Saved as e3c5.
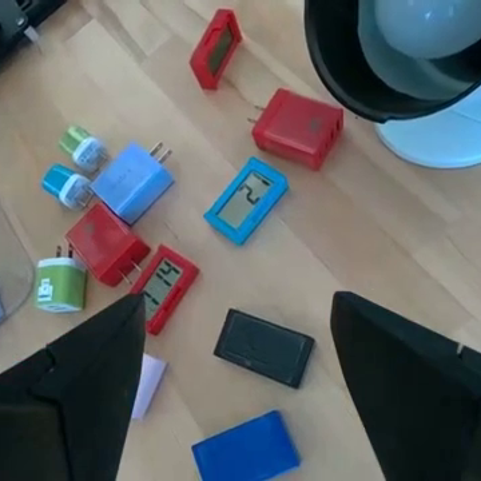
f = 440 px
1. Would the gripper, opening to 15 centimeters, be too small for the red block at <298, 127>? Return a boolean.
False
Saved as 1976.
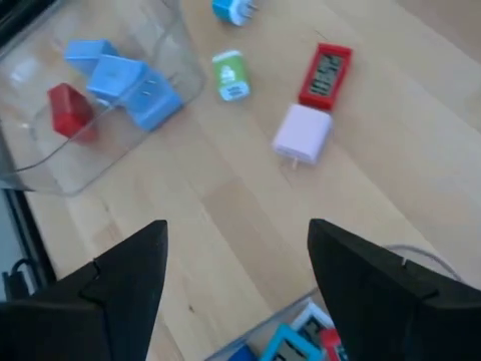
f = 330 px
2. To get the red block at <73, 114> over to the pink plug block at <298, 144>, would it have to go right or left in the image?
Right
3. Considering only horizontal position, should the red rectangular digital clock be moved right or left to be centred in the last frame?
Left
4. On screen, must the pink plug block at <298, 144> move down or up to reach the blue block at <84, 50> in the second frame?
Up
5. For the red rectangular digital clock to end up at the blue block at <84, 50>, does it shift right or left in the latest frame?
Left
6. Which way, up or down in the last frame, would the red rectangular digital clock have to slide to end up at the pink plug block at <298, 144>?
Down
